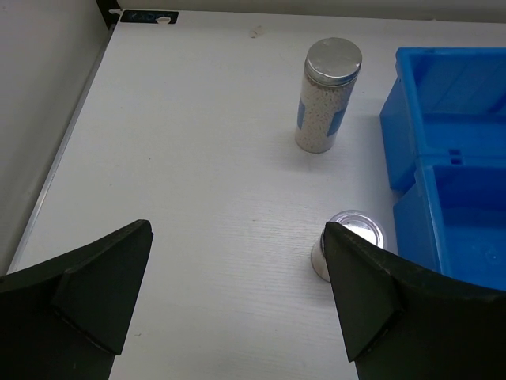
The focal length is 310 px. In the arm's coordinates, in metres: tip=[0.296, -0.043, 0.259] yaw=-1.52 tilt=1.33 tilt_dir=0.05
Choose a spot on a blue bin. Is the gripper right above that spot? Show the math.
Blue bin: pixel (443, 111)
Where the gripper would land: (246, 296)
Error right in the picture ~ 0.292 m
Error up in the picture ~ 0.256 m
Picture right, in the arm's axes = (cos(yaw), sin(yaw)) = (cos(-1.52), sin(-1.52)) = (0.051, -0.999)
Picture up, in the arm's axes = (-sin(yaw), cos(yaw)) = (0.999, 0.051)
Move = error right * picture right + error up * picture up = 0.292 * (0.051, -0.999) + 0.256 * (0.999, 0.051) = (0.271, -0.279) m
Goal = tip + move = (0.296, -0.043) + (0.271, -0.279) = (0.567, -0.322) m
Length of the move = sqrt(0.271**2 + (-0.279)**2) = 0.389 m
Lined up (within 0.02 m)? 0.389 >= 0.02, so no
